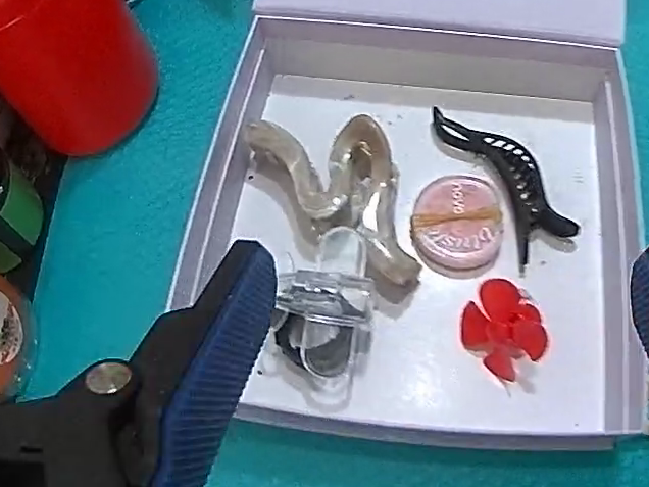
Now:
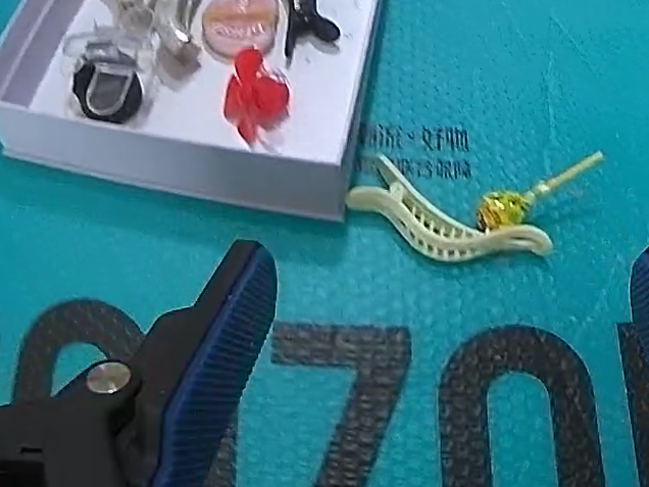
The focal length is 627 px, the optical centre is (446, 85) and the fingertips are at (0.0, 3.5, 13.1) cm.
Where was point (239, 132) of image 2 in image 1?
[489, 368]
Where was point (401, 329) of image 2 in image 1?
out of view
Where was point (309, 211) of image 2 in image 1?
[579, 446]
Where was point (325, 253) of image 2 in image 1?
[601, 486]
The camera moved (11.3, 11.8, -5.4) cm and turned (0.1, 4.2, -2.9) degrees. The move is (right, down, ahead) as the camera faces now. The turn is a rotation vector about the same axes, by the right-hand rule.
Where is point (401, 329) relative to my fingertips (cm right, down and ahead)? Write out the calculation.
Same point in image 1: out of view, so can't triangulate
Depth ≈ 30.3 cm
Right of the camera ≈ -2.3 cm
Down from the camera ≈ 12.5 cm
From the fingertips = (right, down, depth) - fingertips = (-2.3, 12.5, 30.3) - (0.0, 3.5, 13.1) = (-2.3, 9.0, 17.2) cm
Would closing now pinch that exact spot? no
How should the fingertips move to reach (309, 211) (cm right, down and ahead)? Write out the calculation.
Same point in image 1: (579, 446)
Lens distortion: too large to triangulate
Depth ≈ 32.8 cm
Right of the camera ≈ -7.4 cm
Down from the camera ≈ 6.8 cm
From the fingertips = (right, down, depth) - fingertips = (-7.4, 6.8, 32.8) - (0.0, 3.5, 13.1) = (-7.4, 3.3, 19.7) cm
Would closing now pinch that exact spot? no
